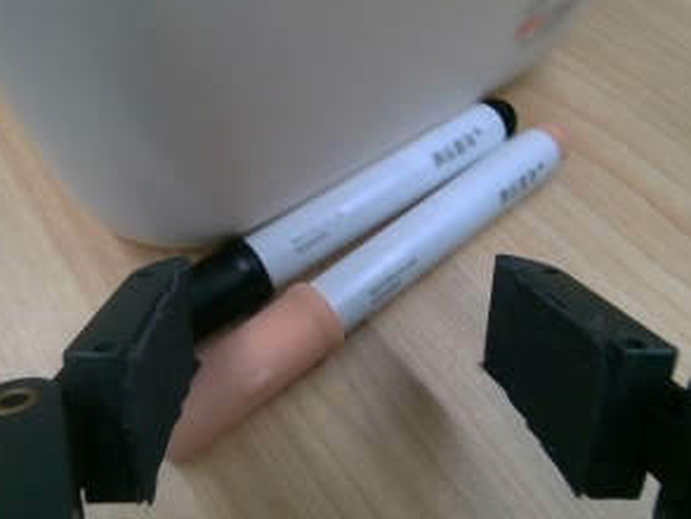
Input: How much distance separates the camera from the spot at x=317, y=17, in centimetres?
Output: 7.9
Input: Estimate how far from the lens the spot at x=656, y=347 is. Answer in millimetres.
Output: 67
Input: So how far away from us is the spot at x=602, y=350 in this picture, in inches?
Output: 2.7
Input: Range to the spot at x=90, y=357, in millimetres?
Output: 59
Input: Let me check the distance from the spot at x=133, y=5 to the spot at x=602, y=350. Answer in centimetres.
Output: 7.4
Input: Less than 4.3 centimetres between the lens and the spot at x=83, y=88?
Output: No
